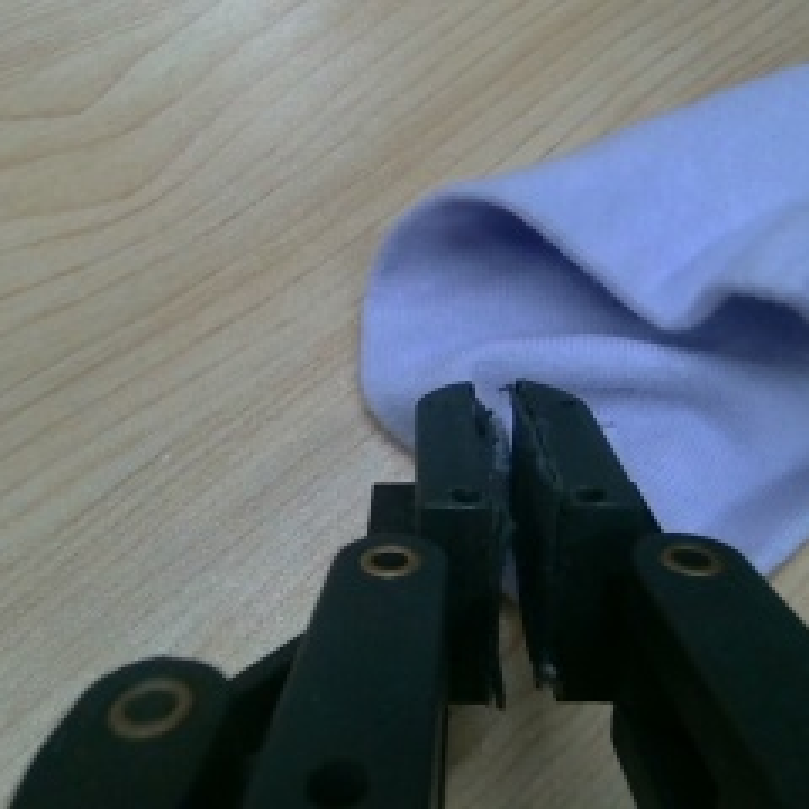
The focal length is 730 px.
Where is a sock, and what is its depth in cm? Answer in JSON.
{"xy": [658, 274], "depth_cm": 9.9}
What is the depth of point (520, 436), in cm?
8.9
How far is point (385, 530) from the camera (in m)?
0.082
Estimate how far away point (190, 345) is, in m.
0.122
